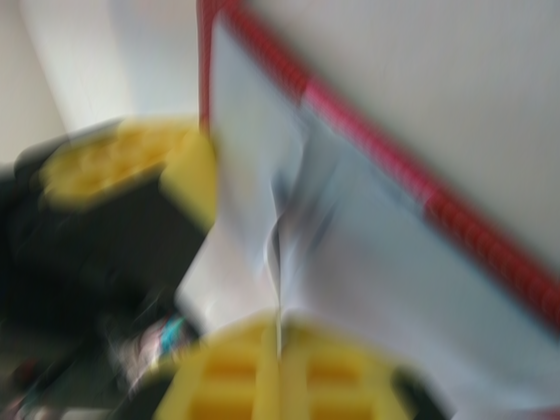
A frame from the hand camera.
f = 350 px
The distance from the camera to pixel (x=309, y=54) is 98 mm.
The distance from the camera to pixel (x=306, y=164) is 111 mm.
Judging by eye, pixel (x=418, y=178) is 84 mm from the camera.
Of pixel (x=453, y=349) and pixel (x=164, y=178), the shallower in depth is pixel (x=453, y=349).
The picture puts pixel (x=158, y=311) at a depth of 408 mm.
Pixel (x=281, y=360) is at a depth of 68 mm.
